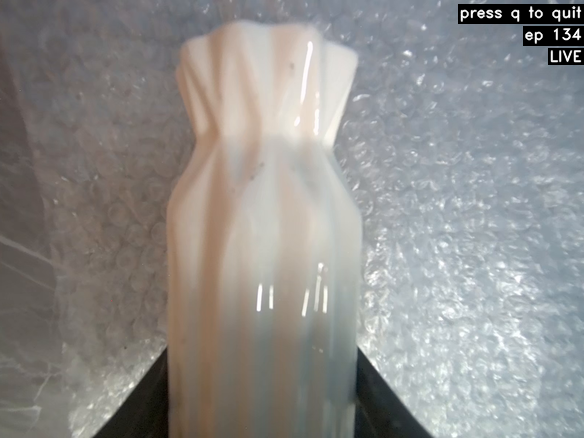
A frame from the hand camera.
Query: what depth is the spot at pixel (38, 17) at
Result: approx. 3.5 in
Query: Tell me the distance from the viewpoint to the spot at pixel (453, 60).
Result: approx. 4.5 in
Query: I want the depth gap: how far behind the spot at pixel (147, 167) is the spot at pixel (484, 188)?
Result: approx. 0.8 in
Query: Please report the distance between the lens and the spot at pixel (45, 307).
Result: approx. 4.0 in
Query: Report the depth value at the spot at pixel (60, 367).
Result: approx. 4.1 in
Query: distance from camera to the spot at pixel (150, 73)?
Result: approx. 3.9 in
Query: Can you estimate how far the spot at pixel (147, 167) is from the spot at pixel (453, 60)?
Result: approx. 5.5 in
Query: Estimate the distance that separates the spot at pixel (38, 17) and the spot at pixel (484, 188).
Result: approx. 8.1 in
